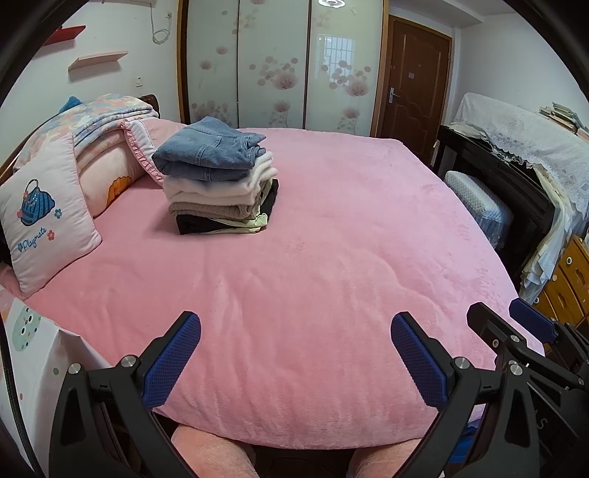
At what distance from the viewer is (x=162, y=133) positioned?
0.809 meters

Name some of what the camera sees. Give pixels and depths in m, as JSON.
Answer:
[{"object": "pink bed", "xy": [313, 276], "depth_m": 0.473}]

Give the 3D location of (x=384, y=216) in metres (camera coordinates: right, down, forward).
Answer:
(0.283, -0.102, 0.668)

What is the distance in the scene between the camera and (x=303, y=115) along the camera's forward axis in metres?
2.061

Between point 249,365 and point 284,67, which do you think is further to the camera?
point 284,67

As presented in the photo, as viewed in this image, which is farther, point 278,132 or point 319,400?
point 278,132

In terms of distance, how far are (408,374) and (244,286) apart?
1.182ft

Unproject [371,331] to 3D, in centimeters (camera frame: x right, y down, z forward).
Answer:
(14.1, 15.1, 37.7)

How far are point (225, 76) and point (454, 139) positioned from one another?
2325 mm

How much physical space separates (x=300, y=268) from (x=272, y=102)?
7.158ft

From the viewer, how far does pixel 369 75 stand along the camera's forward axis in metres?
1.672

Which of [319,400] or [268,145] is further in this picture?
[268,145]

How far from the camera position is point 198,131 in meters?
0.549

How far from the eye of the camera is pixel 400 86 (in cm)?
214.0

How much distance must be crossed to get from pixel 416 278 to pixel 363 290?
147 mm

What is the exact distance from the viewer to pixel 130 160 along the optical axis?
2.406 feet

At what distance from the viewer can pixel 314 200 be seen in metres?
0.732

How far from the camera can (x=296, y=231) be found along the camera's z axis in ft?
1.947
